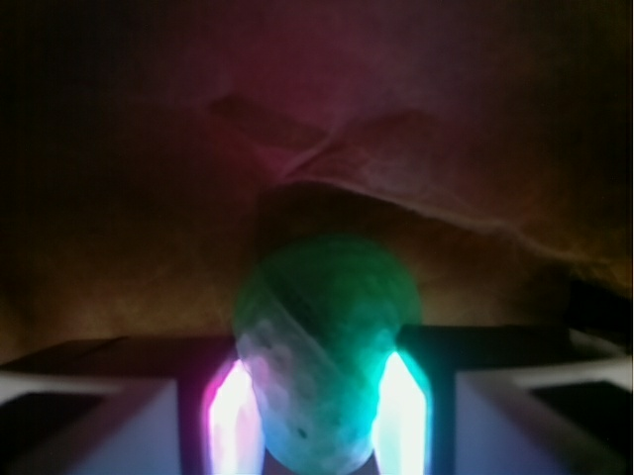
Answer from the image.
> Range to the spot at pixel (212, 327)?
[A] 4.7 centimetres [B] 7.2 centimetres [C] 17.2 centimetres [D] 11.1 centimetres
B
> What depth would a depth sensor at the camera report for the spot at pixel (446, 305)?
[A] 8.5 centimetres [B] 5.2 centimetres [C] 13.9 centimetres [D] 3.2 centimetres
A
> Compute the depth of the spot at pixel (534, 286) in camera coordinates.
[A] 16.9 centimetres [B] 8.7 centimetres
B
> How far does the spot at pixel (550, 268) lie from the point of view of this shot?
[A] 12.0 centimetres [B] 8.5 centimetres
B
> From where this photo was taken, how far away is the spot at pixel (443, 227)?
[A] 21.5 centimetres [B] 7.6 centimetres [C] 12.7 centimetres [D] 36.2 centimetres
B
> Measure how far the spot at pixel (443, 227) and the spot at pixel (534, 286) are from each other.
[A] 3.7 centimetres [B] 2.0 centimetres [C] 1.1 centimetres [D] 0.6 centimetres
A
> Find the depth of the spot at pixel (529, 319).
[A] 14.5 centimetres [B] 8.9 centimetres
B
